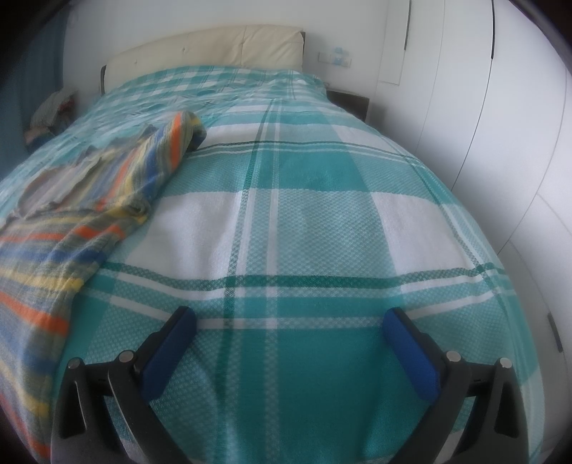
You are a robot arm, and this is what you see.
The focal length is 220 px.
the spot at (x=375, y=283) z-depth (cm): 11
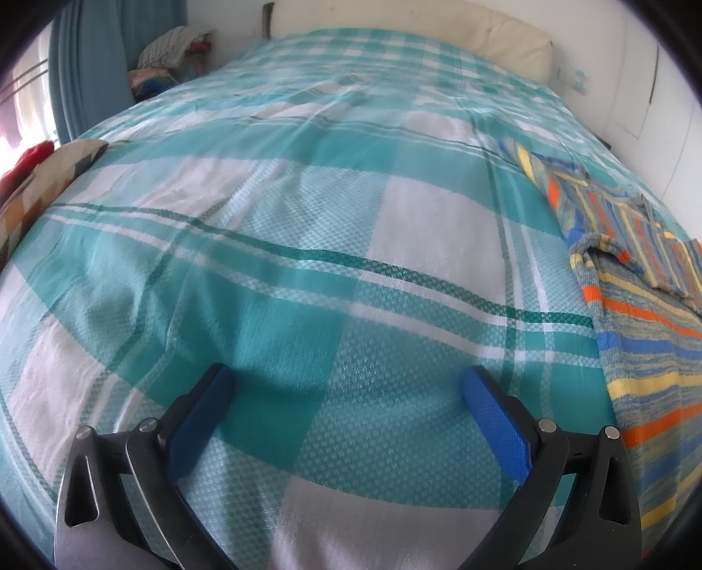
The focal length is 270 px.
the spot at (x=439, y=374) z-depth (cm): 9
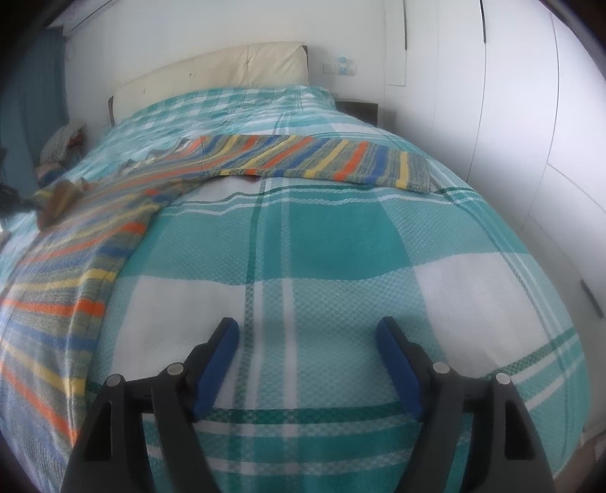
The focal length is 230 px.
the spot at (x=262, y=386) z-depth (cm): 9
